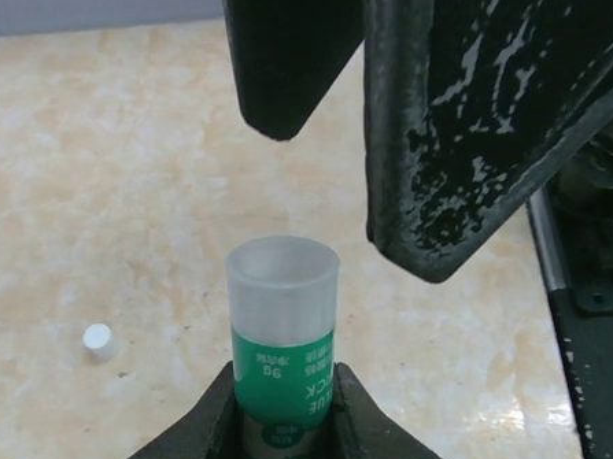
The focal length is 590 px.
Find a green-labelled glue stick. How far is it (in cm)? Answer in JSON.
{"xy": [280, 267], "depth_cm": 10.1}
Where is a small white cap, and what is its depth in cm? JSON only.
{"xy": [98, 336], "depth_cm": 41.5}
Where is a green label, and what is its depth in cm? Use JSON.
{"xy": [284, 377], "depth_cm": 10.5}
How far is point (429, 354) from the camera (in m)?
0.410
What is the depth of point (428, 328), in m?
0.419
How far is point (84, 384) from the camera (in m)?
0.419
